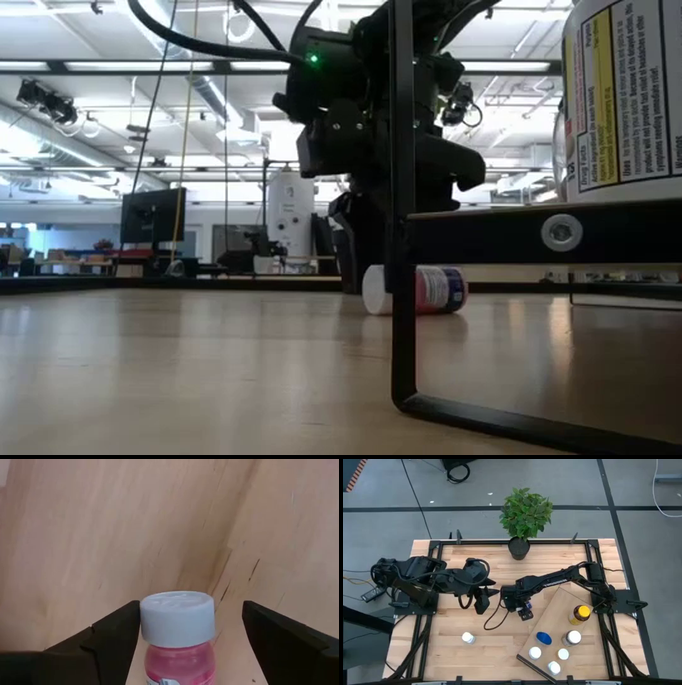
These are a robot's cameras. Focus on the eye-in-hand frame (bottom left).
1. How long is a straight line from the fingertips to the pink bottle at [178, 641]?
Roughly 2.6 centimetres
